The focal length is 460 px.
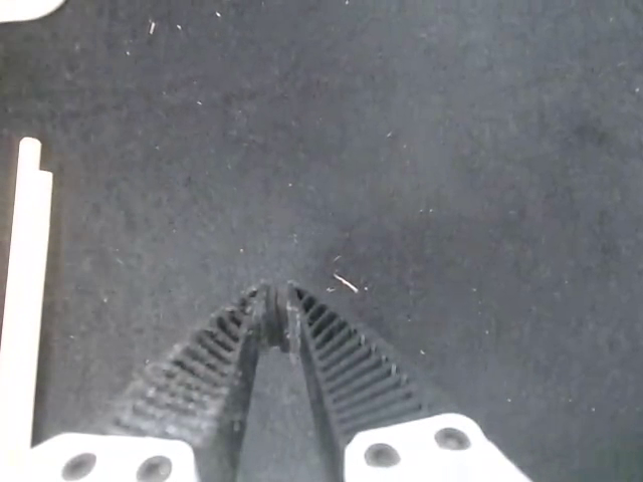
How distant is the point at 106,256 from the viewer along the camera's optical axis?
0.150 meters

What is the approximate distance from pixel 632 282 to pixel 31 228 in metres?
0.194

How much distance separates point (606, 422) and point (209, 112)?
16.1cm

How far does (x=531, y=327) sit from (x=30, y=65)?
0.607 ft

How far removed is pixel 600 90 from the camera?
5.76 inches

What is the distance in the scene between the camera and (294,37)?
15.0 cm

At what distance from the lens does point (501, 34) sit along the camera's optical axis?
0.148m

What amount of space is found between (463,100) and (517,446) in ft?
0.365

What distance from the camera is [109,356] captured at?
0.149 meters

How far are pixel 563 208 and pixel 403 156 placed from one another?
0.053 meters

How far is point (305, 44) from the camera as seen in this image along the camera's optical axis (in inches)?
5.90

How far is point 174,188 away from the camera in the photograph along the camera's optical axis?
150 mm

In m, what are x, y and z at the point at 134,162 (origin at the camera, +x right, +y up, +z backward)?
(-0.060, 0.024, -0.151)

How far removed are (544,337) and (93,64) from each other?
0.560 feet

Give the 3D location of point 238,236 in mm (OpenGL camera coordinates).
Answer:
(-25, -1, -149)

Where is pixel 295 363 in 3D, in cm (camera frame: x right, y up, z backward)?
(-0.6, -4.0, -14.1)

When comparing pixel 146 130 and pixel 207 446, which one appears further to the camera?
pixel 146 130

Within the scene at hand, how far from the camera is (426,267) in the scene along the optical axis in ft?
0.482

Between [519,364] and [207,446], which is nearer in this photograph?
[207,446]

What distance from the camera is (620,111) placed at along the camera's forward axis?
146 millimetres
